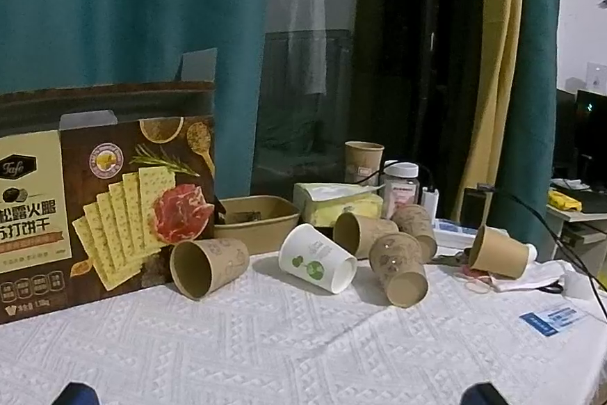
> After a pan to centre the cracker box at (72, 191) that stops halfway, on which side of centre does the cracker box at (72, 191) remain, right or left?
left
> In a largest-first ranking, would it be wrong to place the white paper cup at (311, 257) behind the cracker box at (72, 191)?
no
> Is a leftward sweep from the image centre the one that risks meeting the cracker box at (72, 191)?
yes
